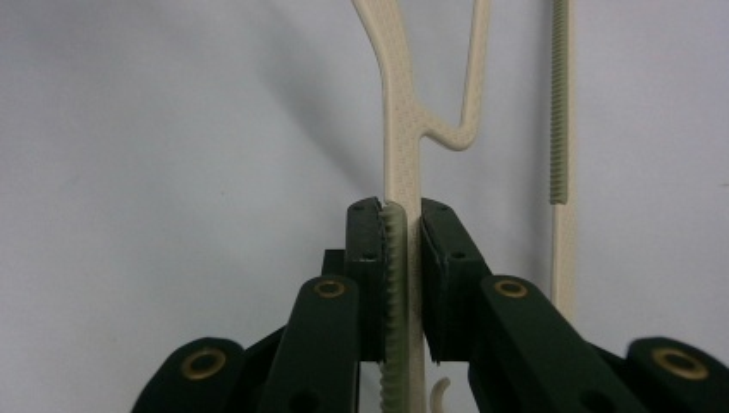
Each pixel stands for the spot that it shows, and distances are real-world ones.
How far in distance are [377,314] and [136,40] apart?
15.3 centimetres

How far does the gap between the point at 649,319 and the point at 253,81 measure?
18.0 centimetres

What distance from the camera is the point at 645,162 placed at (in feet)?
0.521

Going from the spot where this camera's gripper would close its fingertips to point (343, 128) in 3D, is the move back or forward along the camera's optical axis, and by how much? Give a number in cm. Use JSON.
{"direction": "forward", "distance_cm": 3.8}

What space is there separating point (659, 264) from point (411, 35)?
13.9 centimetres

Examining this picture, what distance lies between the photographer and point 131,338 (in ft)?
0.402

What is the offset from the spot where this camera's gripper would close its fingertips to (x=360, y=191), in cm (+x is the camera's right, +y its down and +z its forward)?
(-1.0, -1.4, 3.1)

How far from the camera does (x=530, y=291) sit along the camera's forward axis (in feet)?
0.231

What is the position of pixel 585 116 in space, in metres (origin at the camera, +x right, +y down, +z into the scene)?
(0.098, -0.040, 0.163)

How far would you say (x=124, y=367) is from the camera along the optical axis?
0.120 meters

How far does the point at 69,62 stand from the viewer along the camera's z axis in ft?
0.484

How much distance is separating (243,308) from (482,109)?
12.4 cm

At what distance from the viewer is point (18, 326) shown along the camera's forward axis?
12.0 centimetres

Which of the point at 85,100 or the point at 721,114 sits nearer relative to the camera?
the point at 85,100

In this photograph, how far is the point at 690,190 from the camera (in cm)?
15.7

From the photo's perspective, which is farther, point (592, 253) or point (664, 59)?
point (664, 59)

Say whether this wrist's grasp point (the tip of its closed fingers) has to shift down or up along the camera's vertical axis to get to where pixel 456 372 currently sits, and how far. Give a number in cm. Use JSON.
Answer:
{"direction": "down", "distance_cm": 4.1}

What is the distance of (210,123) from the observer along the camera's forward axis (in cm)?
14.6

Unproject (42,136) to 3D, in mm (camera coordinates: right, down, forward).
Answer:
(-120, -26, 138)

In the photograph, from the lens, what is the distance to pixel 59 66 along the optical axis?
0.481 feet

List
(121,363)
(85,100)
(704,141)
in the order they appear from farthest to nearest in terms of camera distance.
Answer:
1. (704,141)
2. (85,100)
3. (121,363)

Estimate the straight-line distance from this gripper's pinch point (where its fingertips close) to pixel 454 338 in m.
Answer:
0.042

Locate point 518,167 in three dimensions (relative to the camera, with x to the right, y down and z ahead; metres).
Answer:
(0.064, -0.016, 0.153)

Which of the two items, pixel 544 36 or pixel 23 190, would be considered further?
pixel 544 36

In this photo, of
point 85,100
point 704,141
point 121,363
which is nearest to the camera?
point 121,363

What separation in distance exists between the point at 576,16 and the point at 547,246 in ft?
0.384

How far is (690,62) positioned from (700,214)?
0.076 m
